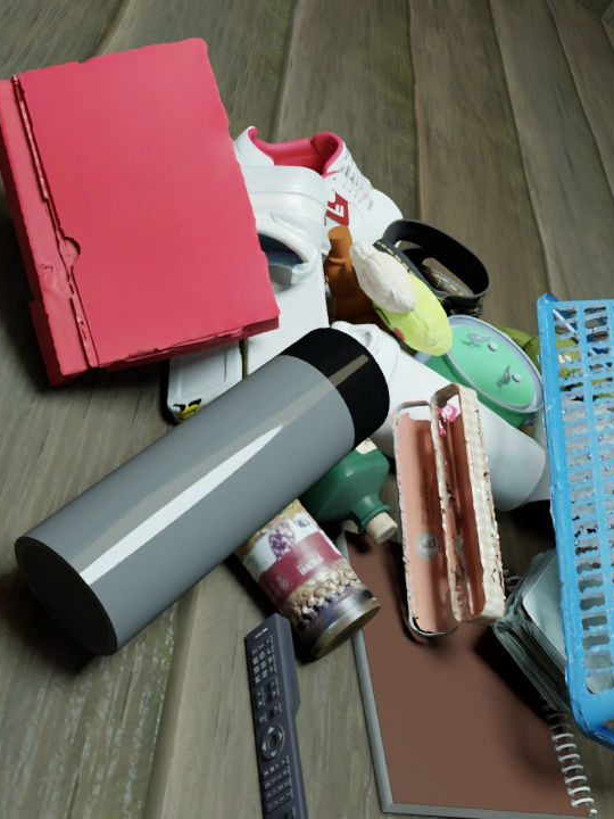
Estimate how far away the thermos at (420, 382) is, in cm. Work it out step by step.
Edge pixels: (332, 326), (549, 482)
True size across the view ≈ 22.6 cm
Apparent size = √((549 − 332)² + (482 − 326)²) = 267 px
Focal length ≈ 1040 px
Distance = focal length × true size ÷ apparent size = 1040 × 22.6 ÷ 267 = 88.0 cm
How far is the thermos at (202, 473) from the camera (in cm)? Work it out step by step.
Edge pixels: (46, 610), (379, 368)
True size across the view ≈ 25.4 cm
Apparent size = √((379 − 46)² + (610 − 368)²) = 412 px
Distance = focal length × true size ÷ apparent size = 1040 × 25.4 ÷ 412 = 64.1 cm
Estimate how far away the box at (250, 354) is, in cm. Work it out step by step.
Edge pixels: (166, 378), (324, 274)
True size across the view ≈ 14.9 cm
Apparent size = √((324 − 166)² + (378 − 274)²) = 189 px
Distance = focal length × true size ÷ apparent size = 1040 × 14.9 ÷ 189 = 82.0 cm
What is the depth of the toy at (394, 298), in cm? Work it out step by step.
Edge pixels: (354, 241), (447, 353)
True size across the view ≈ 11.8 cm
Apparent size = √((447 − 354)² + (353 − 241)²) = 146 px
Distance = focal length × true size ÷ apparent size = 1040 × 11.8 ÷ 146 = 84.1 cm
